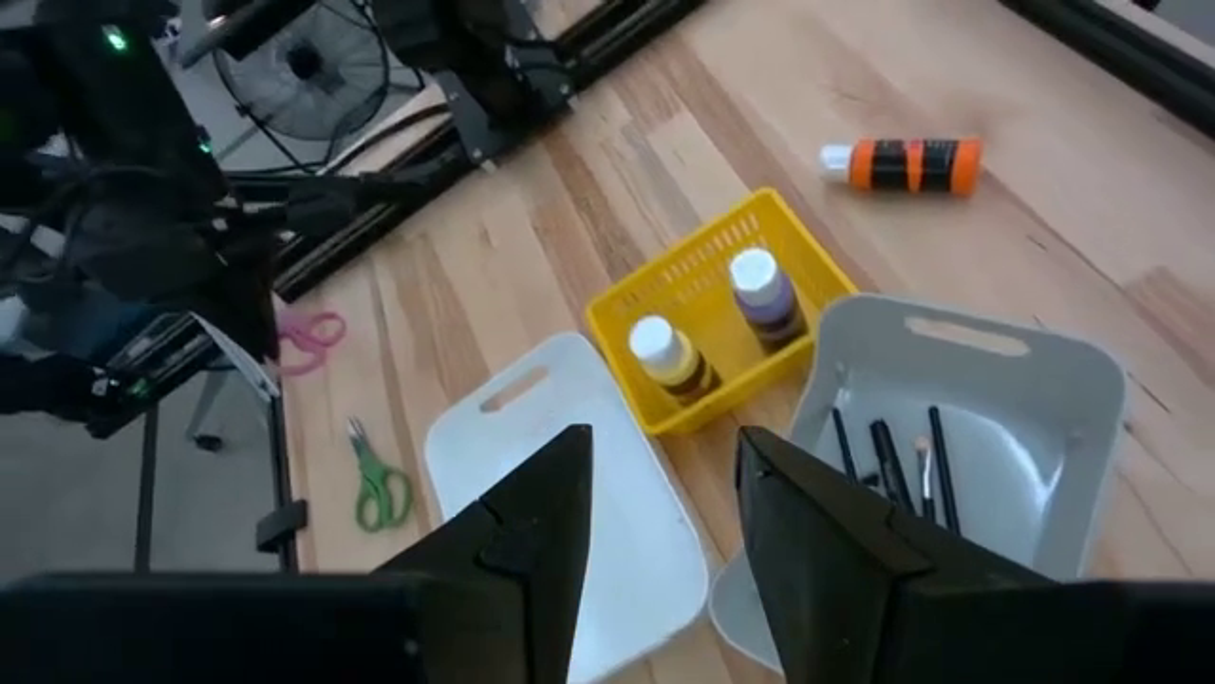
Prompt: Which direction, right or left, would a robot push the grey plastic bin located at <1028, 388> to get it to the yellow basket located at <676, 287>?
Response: left

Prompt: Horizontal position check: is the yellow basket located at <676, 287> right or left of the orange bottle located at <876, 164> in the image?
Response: left

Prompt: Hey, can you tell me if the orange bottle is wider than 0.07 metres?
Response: nope

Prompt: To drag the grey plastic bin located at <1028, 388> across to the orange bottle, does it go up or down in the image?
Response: up

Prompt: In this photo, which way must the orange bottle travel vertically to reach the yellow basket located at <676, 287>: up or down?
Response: down

